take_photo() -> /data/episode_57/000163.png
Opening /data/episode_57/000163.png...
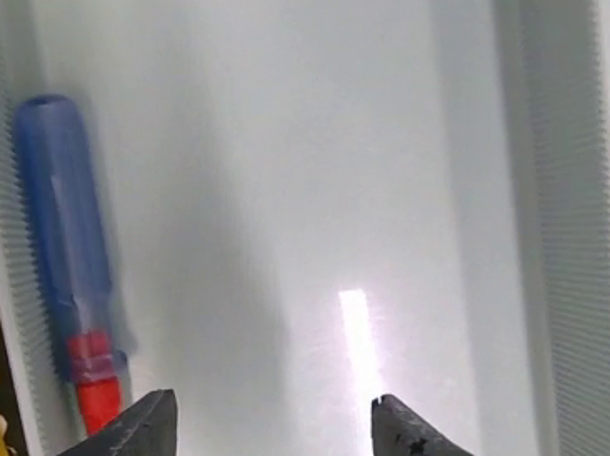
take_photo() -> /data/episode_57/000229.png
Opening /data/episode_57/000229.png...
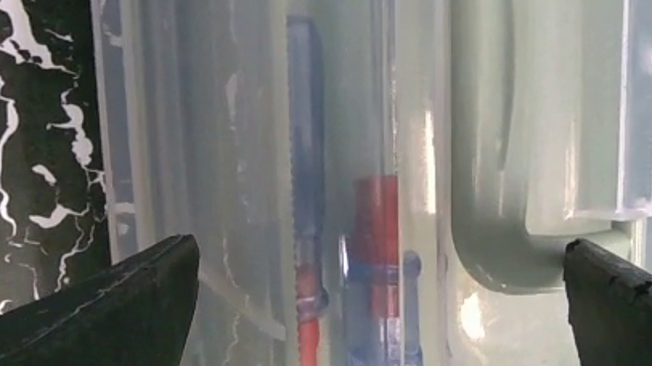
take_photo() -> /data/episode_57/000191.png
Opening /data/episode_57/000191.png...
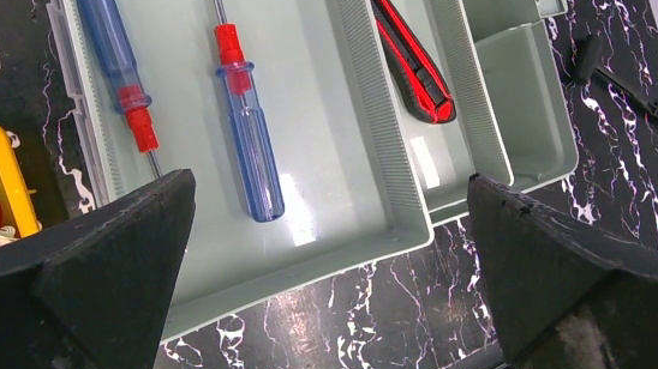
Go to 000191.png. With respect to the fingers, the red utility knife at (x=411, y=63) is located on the right.
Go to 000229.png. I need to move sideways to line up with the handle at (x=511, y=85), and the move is three centimetres right.
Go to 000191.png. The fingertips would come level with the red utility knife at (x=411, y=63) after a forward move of twenty-one centimetres.
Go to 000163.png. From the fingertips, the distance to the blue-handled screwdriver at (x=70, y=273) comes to eight centimetres.
